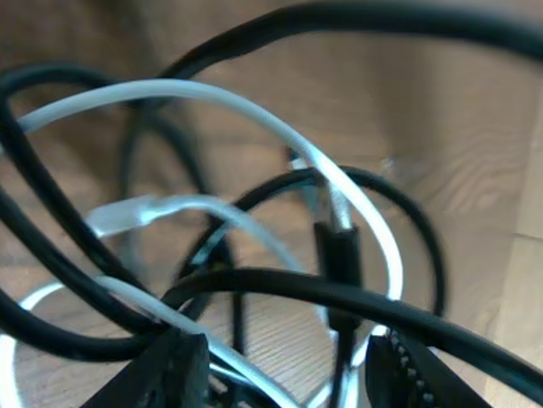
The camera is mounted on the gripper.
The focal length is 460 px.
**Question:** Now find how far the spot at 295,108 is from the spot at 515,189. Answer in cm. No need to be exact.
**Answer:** Approx. 59 centimetres.

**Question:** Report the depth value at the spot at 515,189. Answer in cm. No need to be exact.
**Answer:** Approx. 69 centimetres.

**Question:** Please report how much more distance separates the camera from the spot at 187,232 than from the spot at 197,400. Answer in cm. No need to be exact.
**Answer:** Approx. 10 centimetres.

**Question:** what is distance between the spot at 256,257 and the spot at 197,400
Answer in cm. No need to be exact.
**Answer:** Approx. 13 centimetres.

